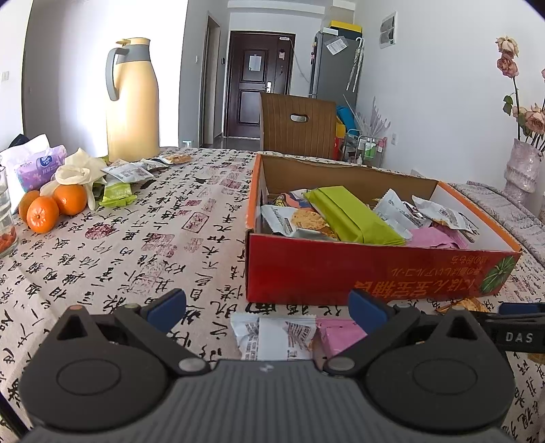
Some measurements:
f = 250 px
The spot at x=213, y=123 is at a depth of 149 in.
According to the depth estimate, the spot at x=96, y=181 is 13 in from the camera.
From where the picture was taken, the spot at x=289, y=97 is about 43 in away.
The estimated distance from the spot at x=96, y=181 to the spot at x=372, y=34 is 116 in.
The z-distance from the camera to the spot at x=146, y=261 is 9 in.
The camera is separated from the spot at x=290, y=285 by 8 in.
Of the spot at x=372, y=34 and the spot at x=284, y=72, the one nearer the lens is the spot at x=372, y=34.
